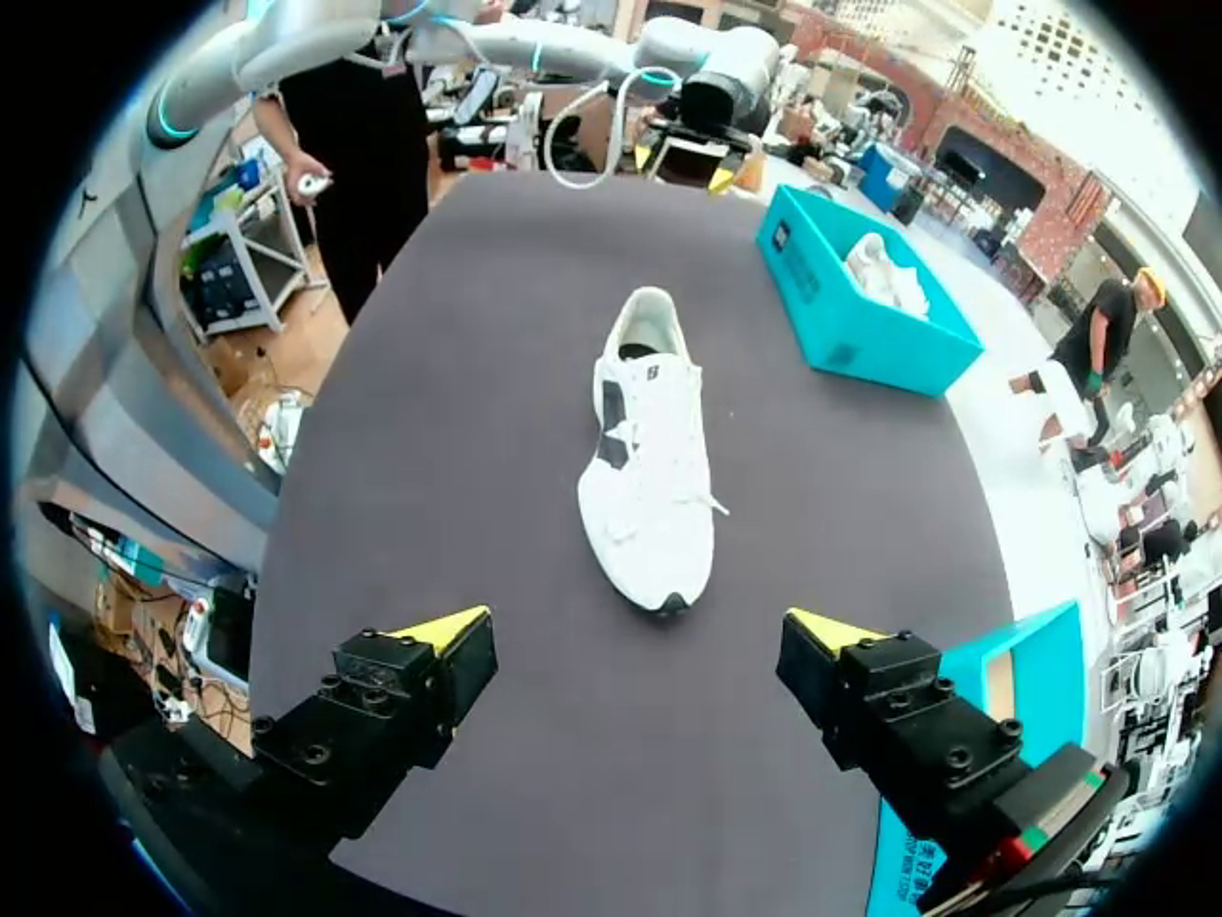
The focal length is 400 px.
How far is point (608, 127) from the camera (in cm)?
173.1
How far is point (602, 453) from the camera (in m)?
0.35
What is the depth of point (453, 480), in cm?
35.7
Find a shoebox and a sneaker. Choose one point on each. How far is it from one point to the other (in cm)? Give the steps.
Shoebox: pixel (850, 335), depth ~ 45.9 cm
Sneaker: pixel (646, 505), depth ~ 30.6 cm
Offset in the image plane ~ 34.2 cm
Depth offset = 45.9 - 30.6 = 15.3 cm
Total distance = sqrt(offset in the image plane**2 + depth offset**2) = sqrt(34.2**2 + 15.3**2) = 37.5 cm
